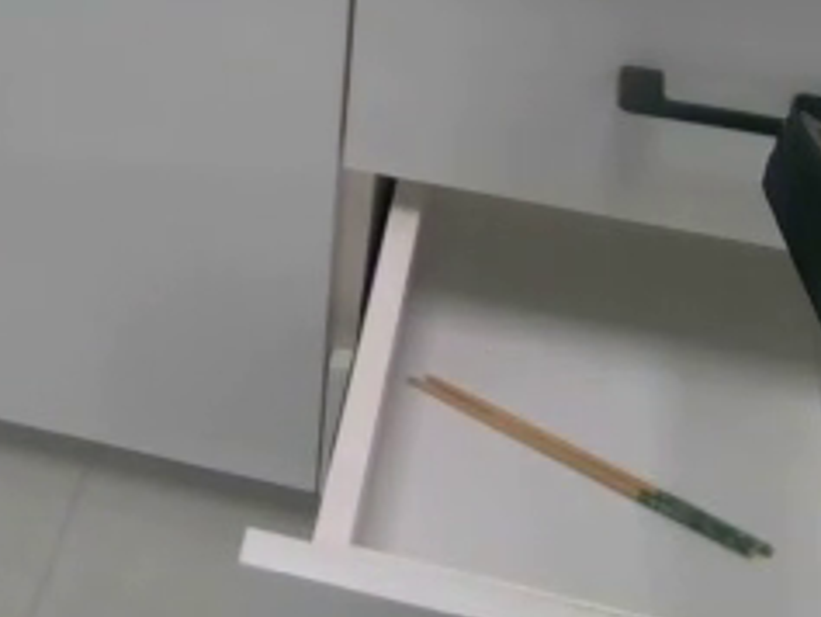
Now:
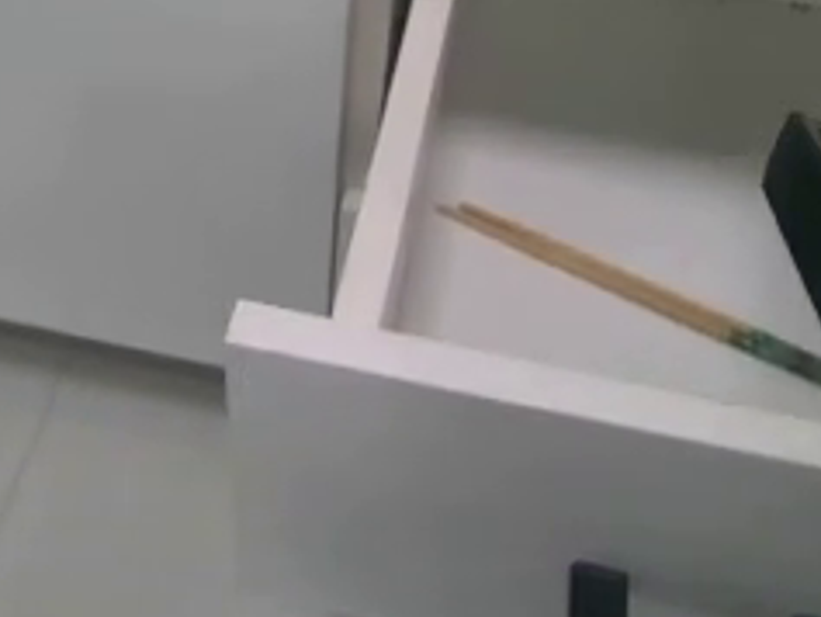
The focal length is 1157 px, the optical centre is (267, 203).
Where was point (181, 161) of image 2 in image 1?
[196, 325]
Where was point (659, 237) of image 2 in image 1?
[587, 403]
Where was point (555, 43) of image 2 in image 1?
[508, 222]
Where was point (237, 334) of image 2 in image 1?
[247, 557]
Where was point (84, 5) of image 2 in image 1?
[119, 216]
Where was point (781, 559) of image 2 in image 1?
out of view
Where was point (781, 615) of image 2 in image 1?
out of view
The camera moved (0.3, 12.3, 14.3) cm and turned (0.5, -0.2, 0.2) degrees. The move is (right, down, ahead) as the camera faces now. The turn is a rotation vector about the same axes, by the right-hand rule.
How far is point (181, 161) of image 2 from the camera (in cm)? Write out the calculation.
Match in image 1: (196, 325)
Lens distortion: small
With the camera's turn undone = (196, 325) rotated by (-0.5, 0.2, -0.2) degrees = (200, 335)
Shift in y = 335 - 161 = 174 px
Pixels from centre = 335 - 203 = 132 px
Depth = (focal length * move down - pixels from centre * move ahead) / shift = (1157 * 12.3 - 132 * 14.3) / 174 = (14231.1 - 1887.6) / 174 = 12343.5 / 174 = 70.9 cm
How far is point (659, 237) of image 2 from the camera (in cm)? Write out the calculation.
Match in image 1: (587, 403)
Lens distortion: small
With the camera's turn undone = (587, 403) rotated by (-0.5, 0.2, -0.2) degrees = (593, 412)
Shift in y = 412 - 237 = 175 px
Pixels from centre = 412 - 203 = 209 px
Depth = (focal length * move down - pixels from centre * move ahead) / shift = (1157 * 12.3 - 209 * 14.3) / 175 = (14231.1 - 2988.7) / 175 = 11242.4 / 175 = 64.2 cm
